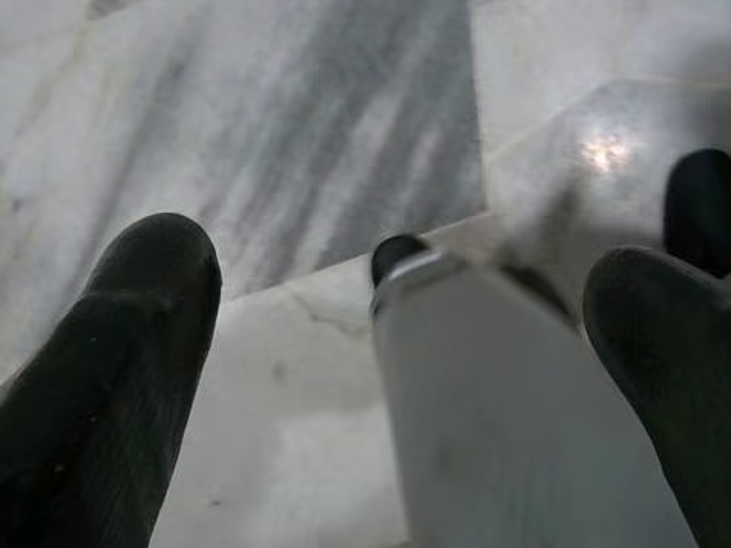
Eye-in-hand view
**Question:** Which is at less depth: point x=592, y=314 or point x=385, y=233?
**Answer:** point x=592, y=314

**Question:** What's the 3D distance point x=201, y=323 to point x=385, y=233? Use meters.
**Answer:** roughly 0.535 m

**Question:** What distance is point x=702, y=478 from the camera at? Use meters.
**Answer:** roughly 0.076 m

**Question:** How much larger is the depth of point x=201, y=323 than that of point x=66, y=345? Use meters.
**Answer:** roughly 0.026 m

